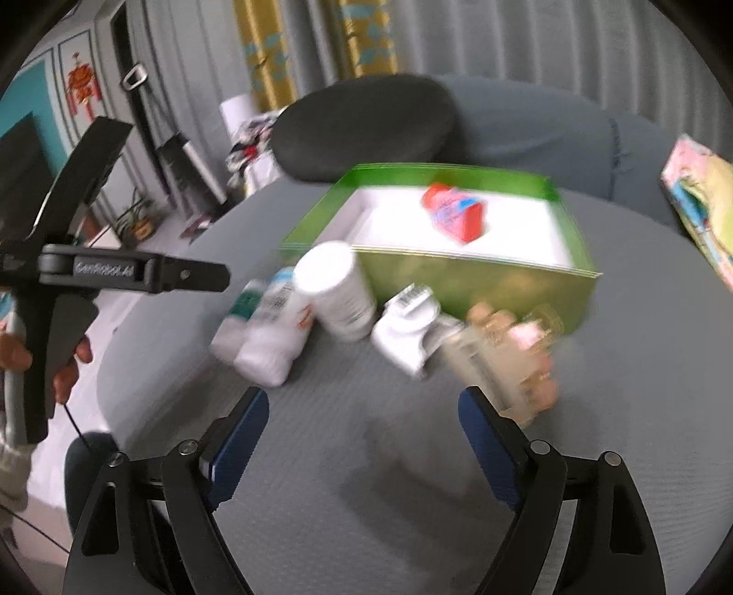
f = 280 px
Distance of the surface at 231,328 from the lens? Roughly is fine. approx. 232 mm
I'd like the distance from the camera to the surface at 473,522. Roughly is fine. approx. 128 mm
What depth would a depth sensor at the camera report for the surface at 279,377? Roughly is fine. approx. 205 mm
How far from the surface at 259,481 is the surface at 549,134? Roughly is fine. approx. 688 mm
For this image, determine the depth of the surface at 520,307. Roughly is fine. approx. 199 mm
